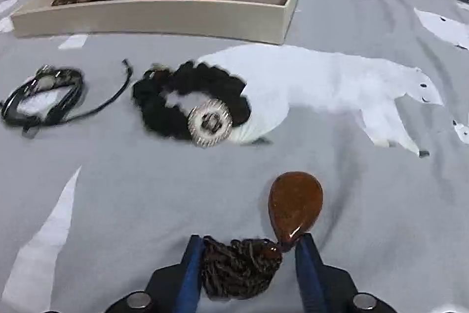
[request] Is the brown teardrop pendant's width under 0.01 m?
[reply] nope
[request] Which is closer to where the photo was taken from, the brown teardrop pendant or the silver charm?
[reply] brown teardrop pendant
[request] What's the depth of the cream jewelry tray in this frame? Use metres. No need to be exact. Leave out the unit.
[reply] 0.24
